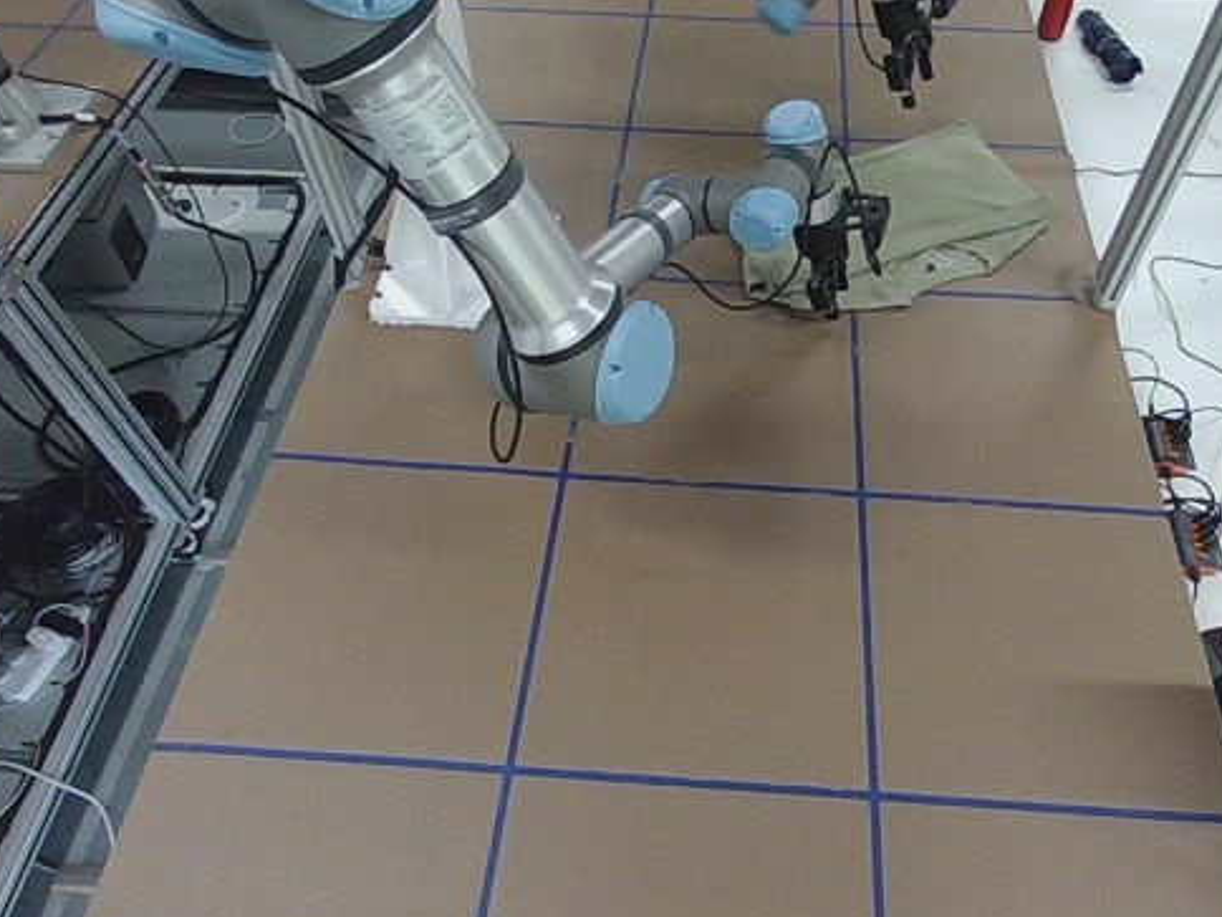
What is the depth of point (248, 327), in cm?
244.7
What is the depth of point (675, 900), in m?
0.948
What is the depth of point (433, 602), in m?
1.146
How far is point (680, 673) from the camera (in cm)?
109.0
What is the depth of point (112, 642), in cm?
191.3
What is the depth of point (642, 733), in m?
1.049
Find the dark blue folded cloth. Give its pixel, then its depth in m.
(1109, 46), 2.023 m
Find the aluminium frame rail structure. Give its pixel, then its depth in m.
(71, 410), 1.759 m
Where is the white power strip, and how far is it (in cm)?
(29, 670), 185.5 cm
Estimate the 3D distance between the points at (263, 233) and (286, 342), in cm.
35.3
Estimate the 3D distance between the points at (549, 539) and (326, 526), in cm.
29.1
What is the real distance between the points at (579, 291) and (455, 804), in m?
0.562
